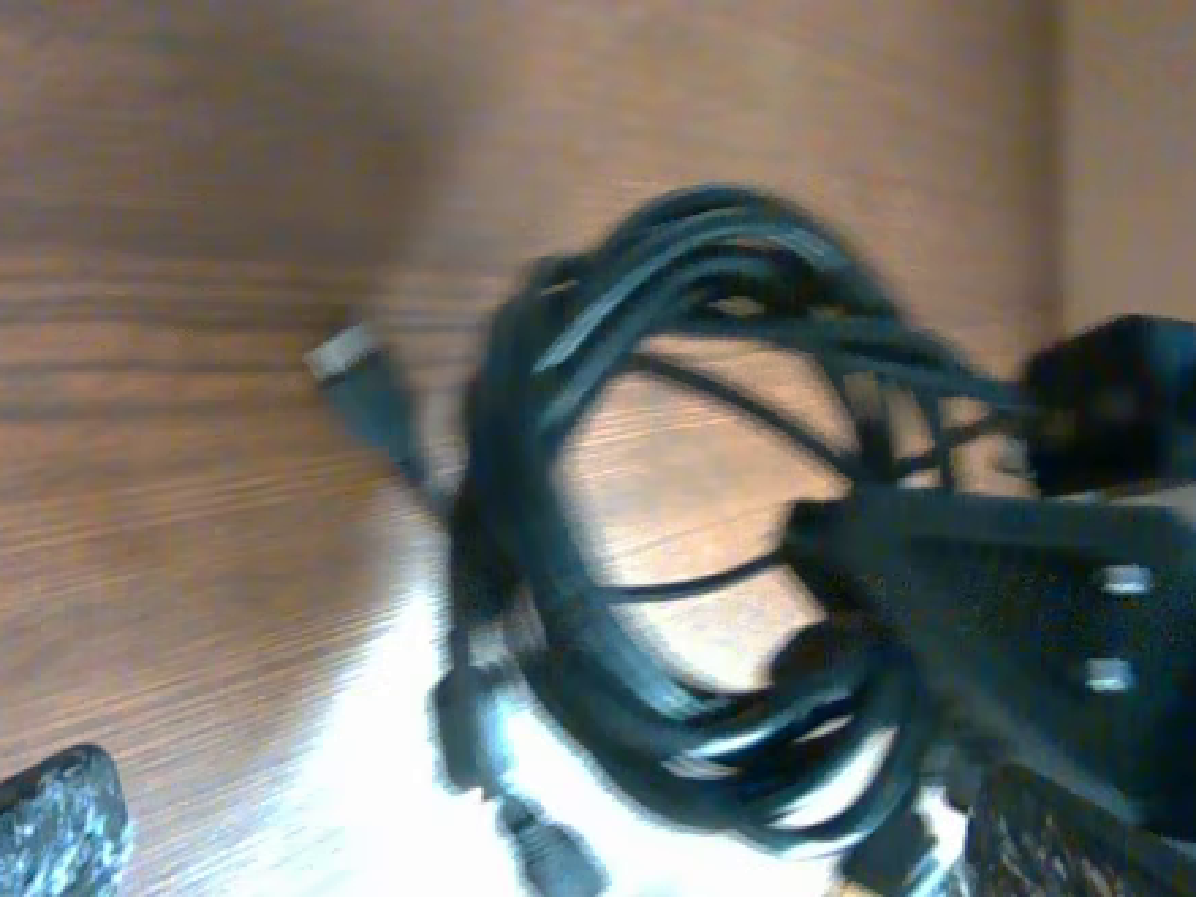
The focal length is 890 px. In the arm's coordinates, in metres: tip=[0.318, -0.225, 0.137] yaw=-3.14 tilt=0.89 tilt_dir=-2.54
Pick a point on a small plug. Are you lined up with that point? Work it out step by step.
Small plug: pixel (572, 882)
Spot straight below the gripper: (83, 631)
Offset right in the image ≈ 0.064 m
Offset up in the image ≈ -0.048 m
Image right, in the arm's axes = (cos(yaw), sin(yaw)) = (cos(-3.14), sin(-3.14)) = (-1.000, -0.002)
Image up, in the arm's axes = (-sin(yaw), cos(yaw)) = (0.002, -1.000)
Move = offset right * image right + offset up * image up = 0.064 * (-1.000, -0.002) + (-0.048) * (0.002, -1.000) = (-0.064, 0.048) m
Target = tip + move = (0.318, -0.225) + (-0.064, 0.048) = (0.254, -0.177) m
Length of the move = sqrt((-0.064)^2 + 0.048^2) = 0.080 m
Lined up (within 0.02 m)? 0.080 >= 0.02, so no
